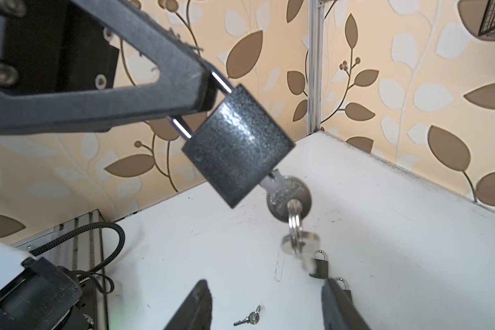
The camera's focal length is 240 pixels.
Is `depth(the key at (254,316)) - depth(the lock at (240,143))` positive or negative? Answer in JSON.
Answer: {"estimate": "positive"}
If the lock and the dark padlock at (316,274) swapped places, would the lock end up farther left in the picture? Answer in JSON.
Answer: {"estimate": "no"}
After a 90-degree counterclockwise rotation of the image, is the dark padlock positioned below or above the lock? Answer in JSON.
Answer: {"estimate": "above"}
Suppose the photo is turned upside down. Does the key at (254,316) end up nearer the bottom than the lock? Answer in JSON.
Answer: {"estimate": "no"}
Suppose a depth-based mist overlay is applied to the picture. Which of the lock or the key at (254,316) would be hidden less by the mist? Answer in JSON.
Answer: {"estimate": "the lock"}
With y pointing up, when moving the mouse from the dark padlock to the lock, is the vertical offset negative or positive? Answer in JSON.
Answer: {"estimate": "positive"}
